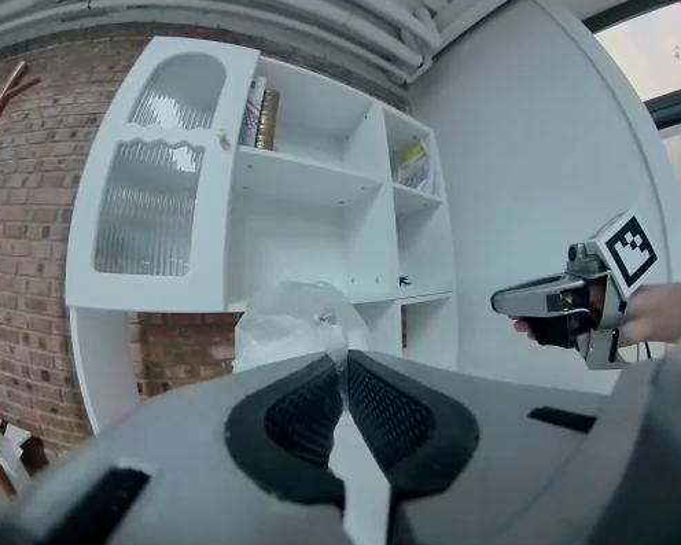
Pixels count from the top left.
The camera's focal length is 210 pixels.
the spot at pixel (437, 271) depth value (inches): 28
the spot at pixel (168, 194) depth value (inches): 11
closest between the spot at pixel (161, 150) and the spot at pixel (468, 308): spot at pixel (161, 150)
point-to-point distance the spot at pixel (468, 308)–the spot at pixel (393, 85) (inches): 60
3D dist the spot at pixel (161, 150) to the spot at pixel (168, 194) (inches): 4
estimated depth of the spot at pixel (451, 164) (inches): 39
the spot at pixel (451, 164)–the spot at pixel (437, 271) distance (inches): 28
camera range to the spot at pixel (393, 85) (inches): 43
